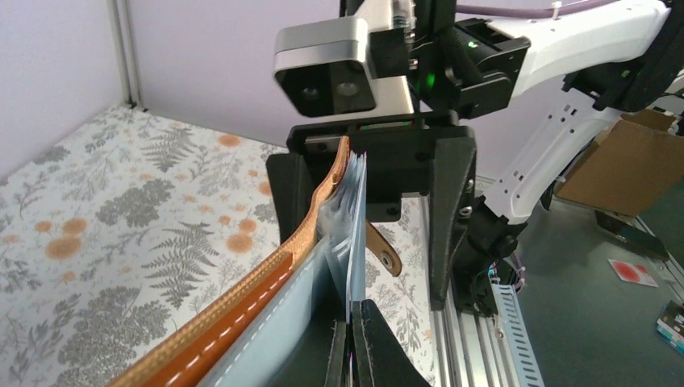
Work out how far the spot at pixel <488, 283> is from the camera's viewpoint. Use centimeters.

60.3 cm.

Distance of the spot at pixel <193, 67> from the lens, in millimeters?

767 mm.

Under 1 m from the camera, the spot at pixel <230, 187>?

Yes.

